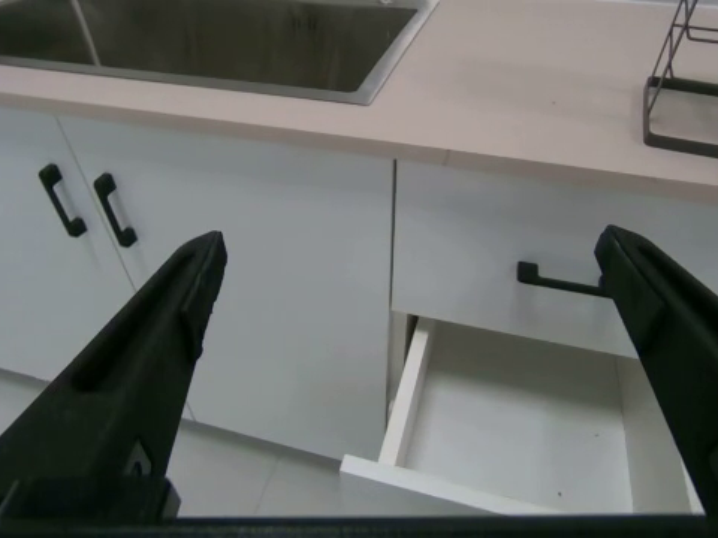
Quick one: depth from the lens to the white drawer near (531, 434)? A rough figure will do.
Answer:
The camera is 0.66 m from the white drawer near (531, 434).
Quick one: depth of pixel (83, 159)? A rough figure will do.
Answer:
The camera is 0.58 m from pixel (83, 159).
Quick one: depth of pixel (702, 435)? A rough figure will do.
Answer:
The camera is 0.09 m from pixel (702, 435).
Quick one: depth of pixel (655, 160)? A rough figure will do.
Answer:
The camera is 0.41 m from pixel (655, 160).
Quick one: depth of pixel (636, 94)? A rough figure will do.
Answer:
The camera is 0.52 m from pixel (636, 94).
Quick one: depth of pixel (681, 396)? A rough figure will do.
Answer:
The camera is 0.09 m from pixel (681, 396).
